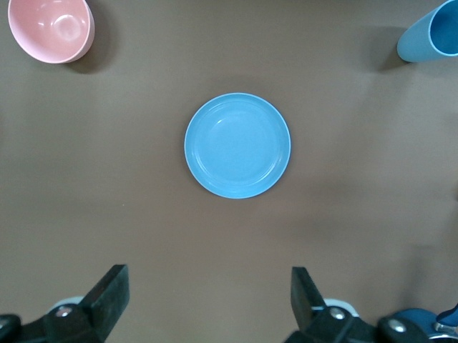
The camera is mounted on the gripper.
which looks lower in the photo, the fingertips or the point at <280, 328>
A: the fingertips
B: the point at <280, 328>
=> B
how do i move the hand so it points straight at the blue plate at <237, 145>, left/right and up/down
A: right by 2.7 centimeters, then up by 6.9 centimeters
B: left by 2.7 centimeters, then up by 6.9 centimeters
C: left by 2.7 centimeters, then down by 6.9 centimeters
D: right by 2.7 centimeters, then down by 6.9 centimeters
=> A
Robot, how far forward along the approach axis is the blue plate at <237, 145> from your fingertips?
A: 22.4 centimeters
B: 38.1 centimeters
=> B
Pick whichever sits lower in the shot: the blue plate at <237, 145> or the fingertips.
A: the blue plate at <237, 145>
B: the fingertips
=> B
